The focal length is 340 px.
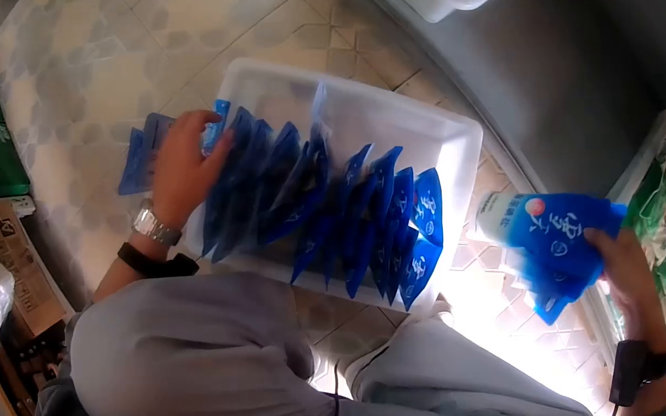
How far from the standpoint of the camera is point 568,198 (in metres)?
0.357

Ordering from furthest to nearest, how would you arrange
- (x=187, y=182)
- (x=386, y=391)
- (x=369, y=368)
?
(x=369, y=368) > (x=386, y=391) > (x=187, y=182)

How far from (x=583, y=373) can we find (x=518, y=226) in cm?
71.8

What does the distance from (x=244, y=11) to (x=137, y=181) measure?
0.422 metres

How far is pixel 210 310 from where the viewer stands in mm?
310

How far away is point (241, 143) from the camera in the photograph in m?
0.470

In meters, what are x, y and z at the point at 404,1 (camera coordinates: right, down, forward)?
(0.116, -0.325, 0.447)

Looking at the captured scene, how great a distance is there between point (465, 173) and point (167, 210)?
438mm

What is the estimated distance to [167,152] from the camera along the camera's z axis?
35.4cm

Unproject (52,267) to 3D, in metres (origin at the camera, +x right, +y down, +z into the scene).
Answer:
(-0.747, 0.159, 0.648)

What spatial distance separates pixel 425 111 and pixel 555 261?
0.321 meters

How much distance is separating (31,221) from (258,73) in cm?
74.5

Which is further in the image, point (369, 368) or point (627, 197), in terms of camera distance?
point (369, 368)

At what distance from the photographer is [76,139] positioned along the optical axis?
0.623 metres

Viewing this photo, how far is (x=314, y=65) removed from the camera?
61.8cm

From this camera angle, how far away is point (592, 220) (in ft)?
1.042

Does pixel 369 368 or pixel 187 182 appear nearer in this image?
pixel 187 182

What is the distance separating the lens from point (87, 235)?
641mm

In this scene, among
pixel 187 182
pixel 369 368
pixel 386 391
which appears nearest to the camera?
pixel 187 182

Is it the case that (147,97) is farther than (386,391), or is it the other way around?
(147,97)

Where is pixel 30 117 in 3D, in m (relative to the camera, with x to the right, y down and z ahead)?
(-0.833, -0.255, 0.612)

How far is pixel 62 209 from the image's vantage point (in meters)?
0.637

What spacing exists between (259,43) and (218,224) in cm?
38.4
